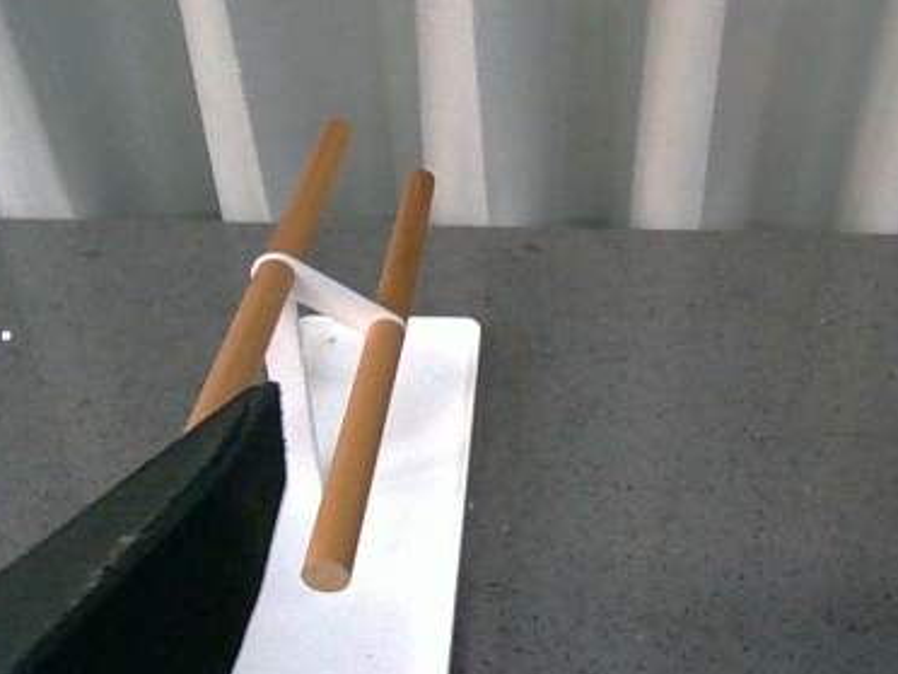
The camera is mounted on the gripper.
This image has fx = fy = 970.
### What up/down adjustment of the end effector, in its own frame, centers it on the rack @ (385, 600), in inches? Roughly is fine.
down: 11 in

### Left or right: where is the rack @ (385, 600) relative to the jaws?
left

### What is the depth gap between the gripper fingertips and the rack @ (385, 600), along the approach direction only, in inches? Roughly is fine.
~8 in

